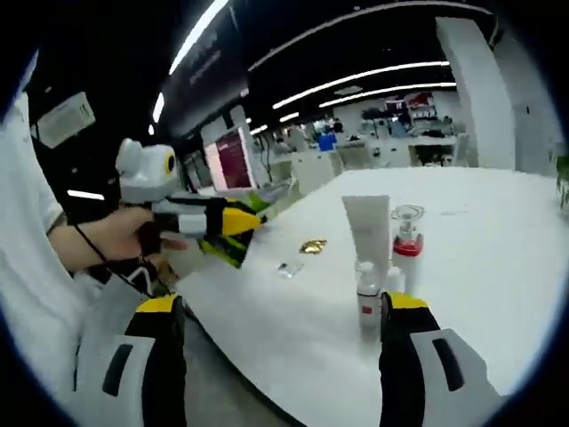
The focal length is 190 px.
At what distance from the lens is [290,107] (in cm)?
496.2

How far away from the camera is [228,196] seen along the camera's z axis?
0.79m

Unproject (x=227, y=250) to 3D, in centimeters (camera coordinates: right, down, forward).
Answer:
(-7.1, 4.7, 23.8)

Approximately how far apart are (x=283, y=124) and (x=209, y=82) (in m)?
5.23

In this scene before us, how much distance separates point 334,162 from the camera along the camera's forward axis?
8.378ft

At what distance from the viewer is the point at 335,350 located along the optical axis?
0.21m

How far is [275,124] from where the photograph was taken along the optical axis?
520.3cm

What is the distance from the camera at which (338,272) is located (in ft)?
1.23

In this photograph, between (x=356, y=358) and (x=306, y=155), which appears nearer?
(x=356, y=358)

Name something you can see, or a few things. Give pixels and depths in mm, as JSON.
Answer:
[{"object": "white tube", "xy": [369, 229], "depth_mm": 216}, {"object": "red-collared pump bottle", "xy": [406, 242], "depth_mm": 185}, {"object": "small gold wrapper", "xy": [313, 245], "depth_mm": 504}]

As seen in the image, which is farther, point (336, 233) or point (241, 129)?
point (241, 129)

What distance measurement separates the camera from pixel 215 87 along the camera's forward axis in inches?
18.39

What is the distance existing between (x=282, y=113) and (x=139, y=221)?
577.2 cm

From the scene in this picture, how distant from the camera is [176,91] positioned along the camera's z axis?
2.013 ft

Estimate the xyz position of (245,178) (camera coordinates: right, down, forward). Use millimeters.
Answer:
(-125, -128, 651)

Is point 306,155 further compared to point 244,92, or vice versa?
point 306,155

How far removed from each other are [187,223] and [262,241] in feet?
1.48

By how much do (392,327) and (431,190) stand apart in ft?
2.38
